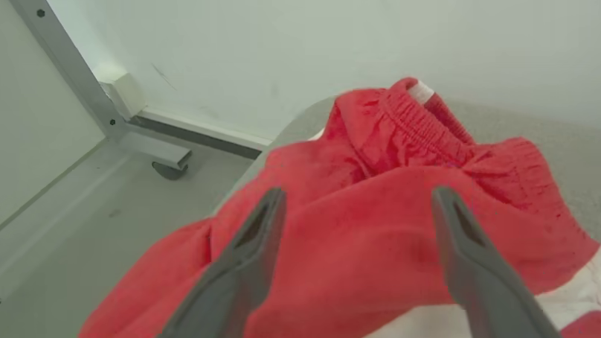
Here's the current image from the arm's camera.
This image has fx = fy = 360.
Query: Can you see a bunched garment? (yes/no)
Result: Yes.
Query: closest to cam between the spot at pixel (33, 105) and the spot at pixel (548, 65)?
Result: spot at pixel (548, 65)
